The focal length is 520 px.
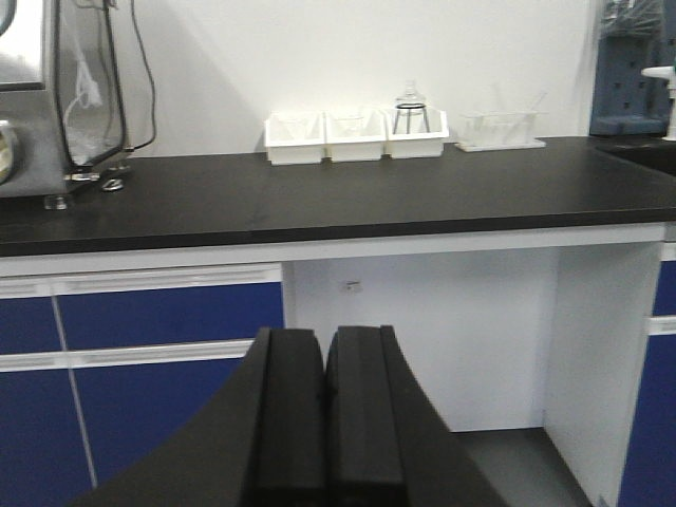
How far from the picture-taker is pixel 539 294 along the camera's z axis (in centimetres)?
131.0

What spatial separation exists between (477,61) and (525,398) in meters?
0.94

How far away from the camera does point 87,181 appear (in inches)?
41.08

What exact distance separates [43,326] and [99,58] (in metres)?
0.66

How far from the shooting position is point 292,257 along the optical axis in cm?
88.0

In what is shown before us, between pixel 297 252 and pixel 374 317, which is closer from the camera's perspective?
pixel 297 252

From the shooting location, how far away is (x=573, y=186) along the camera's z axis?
3.289 ft

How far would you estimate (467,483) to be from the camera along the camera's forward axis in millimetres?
69

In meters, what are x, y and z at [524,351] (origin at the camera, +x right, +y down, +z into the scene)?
(0.517, 0.316, 1.364)

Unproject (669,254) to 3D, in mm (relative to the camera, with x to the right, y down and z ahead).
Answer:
(589, 41, 900)

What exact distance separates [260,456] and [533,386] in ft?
4.89

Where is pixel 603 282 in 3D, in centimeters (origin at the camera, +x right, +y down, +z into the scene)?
(57.3, 10.9, 108.3)

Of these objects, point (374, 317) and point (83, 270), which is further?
point (374, 317)

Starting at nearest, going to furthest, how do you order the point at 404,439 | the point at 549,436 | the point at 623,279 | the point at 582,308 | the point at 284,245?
the point at 404,439, the point at 284,245, the point at 623,279, the point at 582,308, the point at 549,436

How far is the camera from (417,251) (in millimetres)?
876

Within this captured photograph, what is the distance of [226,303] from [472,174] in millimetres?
597

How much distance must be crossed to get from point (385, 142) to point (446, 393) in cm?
68.7

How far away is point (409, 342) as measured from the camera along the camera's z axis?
1341 mm

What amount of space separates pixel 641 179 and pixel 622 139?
46.6 cm

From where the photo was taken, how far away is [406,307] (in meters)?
1.31

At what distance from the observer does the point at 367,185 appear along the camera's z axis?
109.5cm

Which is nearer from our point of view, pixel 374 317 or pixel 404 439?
pixel 404 439

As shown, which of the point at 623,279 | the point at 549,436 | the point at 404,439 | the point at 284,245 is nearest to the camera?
the point at 404,439
